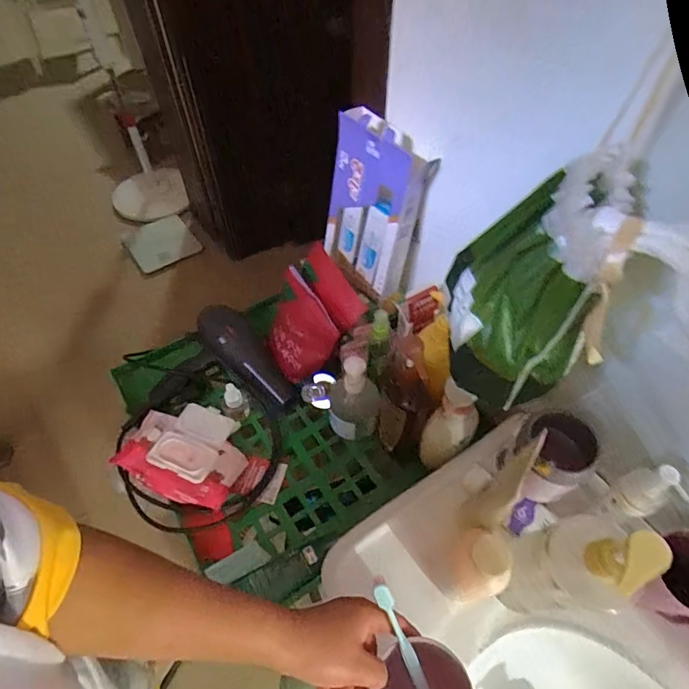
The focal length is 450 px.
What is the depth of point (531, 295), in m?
0.378
